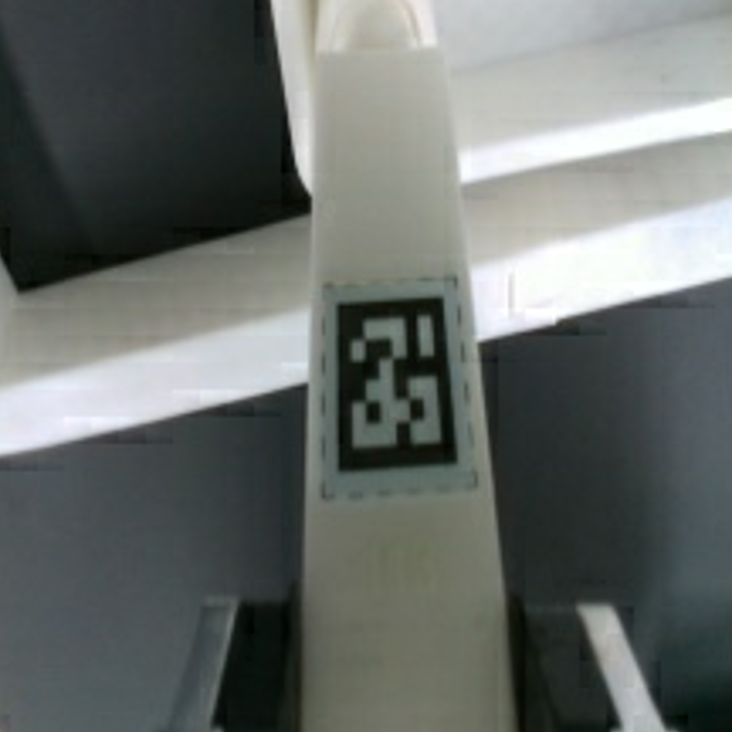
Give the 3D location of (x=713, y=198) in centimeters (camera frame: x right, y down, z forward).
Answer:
(11.0, -3.0, 16.9)

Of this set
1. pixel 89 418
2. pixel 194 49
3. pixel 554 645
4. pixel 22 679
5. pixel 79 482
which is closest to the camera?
pixel 554 645

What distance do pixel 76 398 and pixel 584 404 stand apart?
0.214 m

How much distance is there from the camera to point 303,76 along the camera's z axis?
13.5 cm

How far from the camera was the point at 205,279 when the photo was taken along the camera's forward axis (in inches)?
7.77

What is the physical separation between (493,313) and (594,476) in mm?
122

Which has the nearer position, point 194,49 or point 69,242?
point 194,49

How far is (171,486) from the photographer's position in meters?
0.266

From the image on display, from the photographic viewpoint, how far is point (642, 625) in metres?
0.342

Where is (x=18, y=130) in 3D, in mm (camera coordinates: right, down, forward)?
(-119, -45, 183)

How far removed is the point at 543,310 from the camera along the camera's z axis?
0.610ft

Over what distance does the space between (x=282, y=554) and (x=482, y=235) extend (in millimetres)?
167

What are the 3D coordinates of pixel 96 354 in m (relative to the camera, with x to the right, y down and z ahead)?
(-0.096, -0.002, 0.192)

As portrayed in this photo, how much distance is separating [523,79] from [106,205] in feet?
0.491

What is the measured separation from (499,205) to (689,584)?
0.769ft

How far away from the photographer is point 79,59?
0.568 ft

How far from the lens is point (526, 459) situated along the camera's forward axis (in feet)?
0.873

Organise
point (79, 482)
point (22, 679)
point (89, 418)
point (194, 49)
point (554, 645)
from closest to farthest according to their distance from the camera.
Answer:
point (554, 645) → point (194, 49) → point (89, 418) → point (79, 482) → point (22, 679)

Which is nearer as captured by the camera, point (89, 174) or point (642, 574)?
point (89, 174)

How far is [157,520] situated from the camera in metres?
0.278

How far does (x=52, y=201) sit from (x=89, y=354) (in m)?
0.035

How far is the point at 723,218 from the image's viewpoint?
6.79 inches
